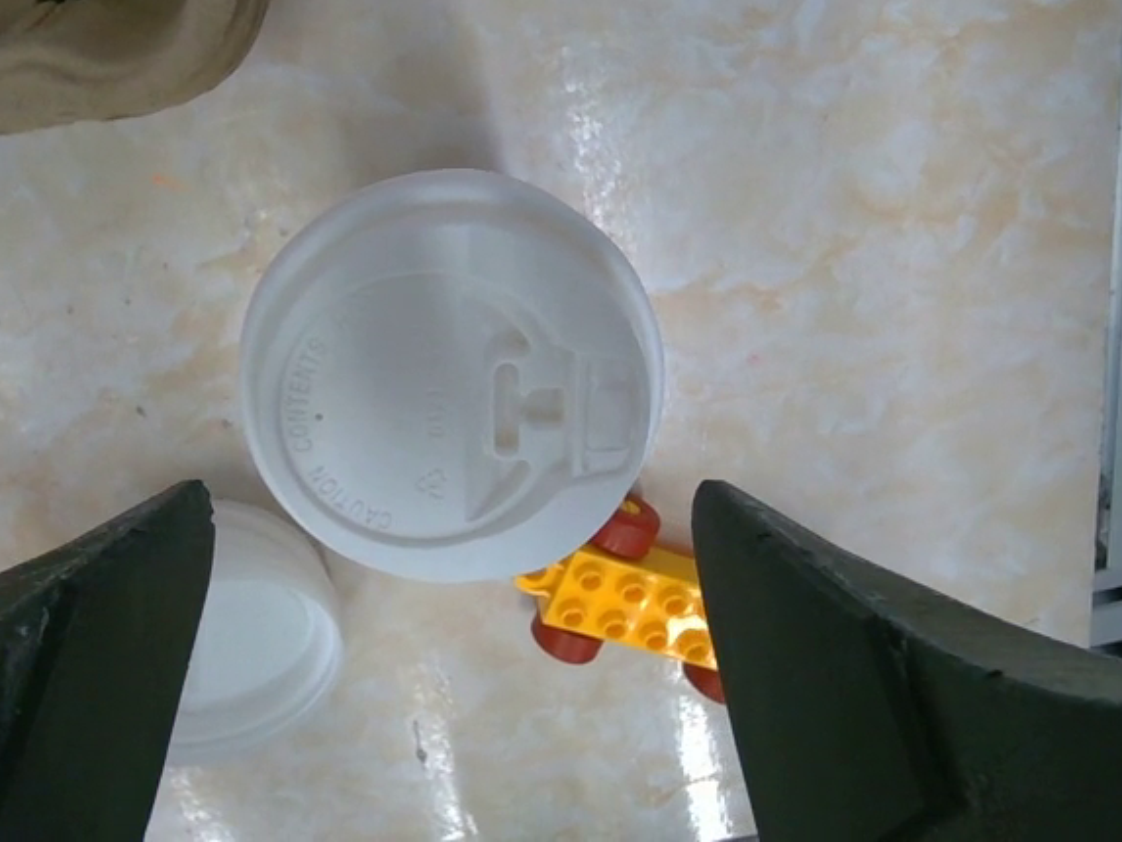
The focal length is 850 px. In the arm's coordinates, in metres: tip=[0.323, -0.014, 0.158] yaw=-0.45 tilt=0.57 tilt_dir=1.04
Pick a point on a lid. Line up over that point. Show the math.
Lid: at (453, 357)
Where the gripper would land: (448, 442)
Error right in the image ≈ 0.001 m
Error up in the image ≈ 0.018 m
Image right, in the arm's axes = (cos(yaw), sin(yaw)) = (cos(-0.45), sin(-0.45)) = (0.900, -0.435)
Image up, in the arm's axes = (-sin(yaw), cos(yaw)) = (0.435, 0.900)
Move = error right × image right + error up × image up = 0.001 × (0.900, -0.435) + 0.018 × (0.435, 0.900) = (0.009, 0.016) m
New position = tip + move = (0.323, -0.014) + (0.009, 0.016) = (0.332, 0.002) m
Distance to move = √(0.009² + 0.016²) = 0.018 m
Lined up before the move (within 0.02 m)? 0.018 < 0.02, so yes
